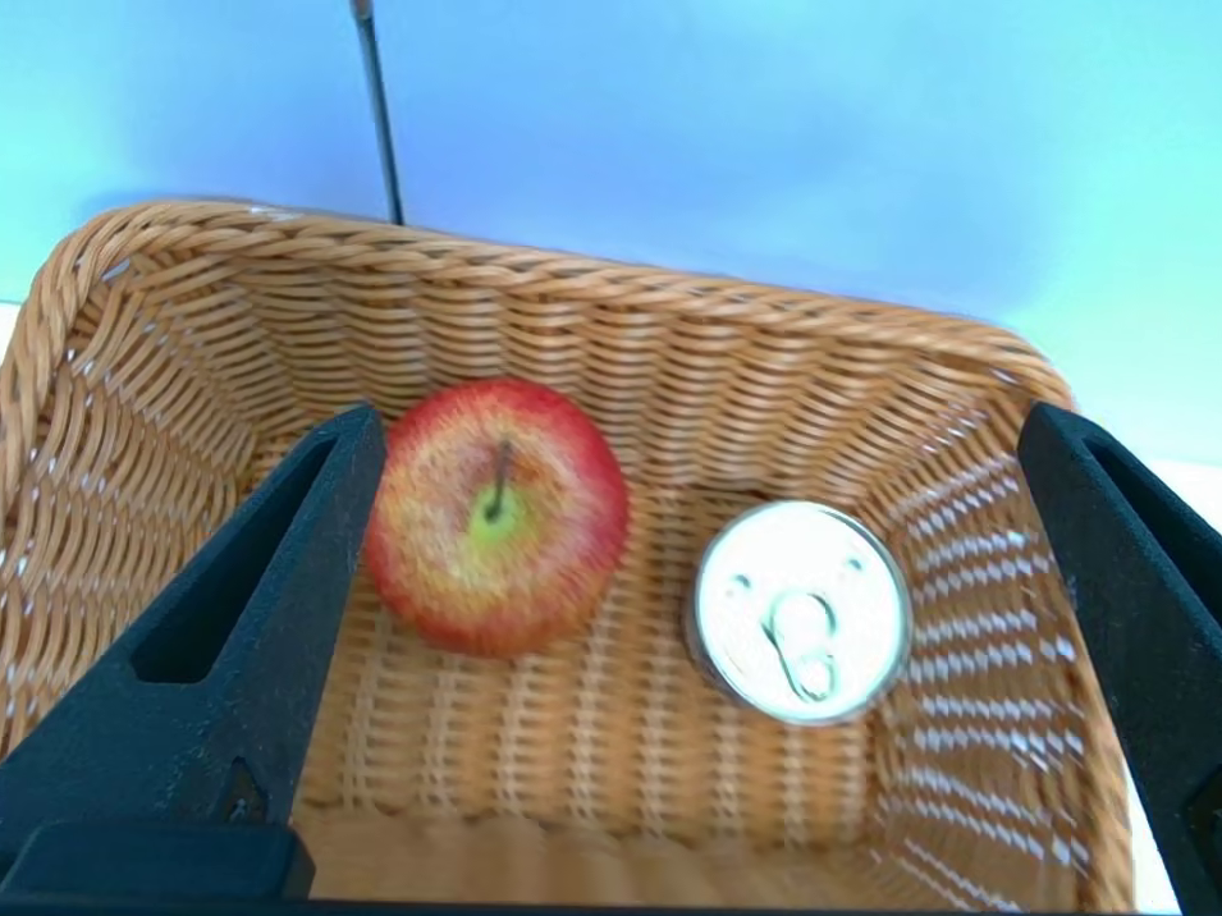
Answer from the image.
In the real world, how wide is the small white-lidded jar at x=800, y=599? Looks like 68 millimeters.
Work out whether the orange basket at x=554, y=775 or the round red-and-yellow apple at x=498, y=516 is the more distant one. The orange basket, by depth.
Give me the depth of the small white-lidded jar at x=800, y=599. About 255 millimeters from the camera.
Judging from the image, how far is the small white-lidded jar at x=800, y=599 from the round red-and-yellow apple at x=498, y=516? That's roughly 99 millimeters.
